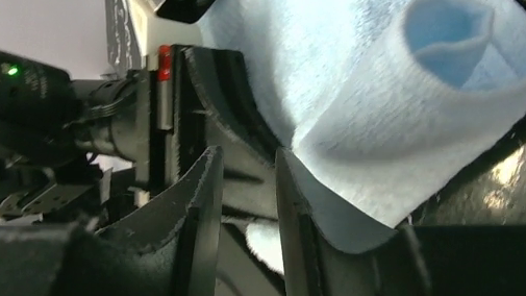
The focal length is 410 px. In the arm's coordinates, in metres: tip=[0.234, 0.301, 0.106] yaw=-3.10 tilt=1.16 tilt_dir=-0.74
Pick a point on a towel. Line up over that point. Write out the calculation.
Towel: at (337, 69)
Going straight down, the gripper lands at: (349, 138)
Offset right in the picture ≈ -0.029 m
Offset up in the picture ≈ 0.027 m
Picture right, in the arm's axes = (cos(yaw), sin(yaw)) = (cos(-3.10), sin(-3.10)) = (-0.999, -0.042)
Picture up, in the arm's axes = (-sin(yaw), cos(yaw)) = (0.042, -0.999)
Move = offset right · picture right + offset up · picture up = -0.029 · (-0.999, -0.042) + 0.027 · (0.042, -0.999) = (0.030, -0.026) m
New position = tip + move = (0.234, 0.301) + (0.030, -0.026) = (0.264, 0.275) m
Length of the move = √(0.030² + (-0.026)²) = 0.040 m
Lined up already (within 0.02 m)? 0.040 ≥ 0.02, so no
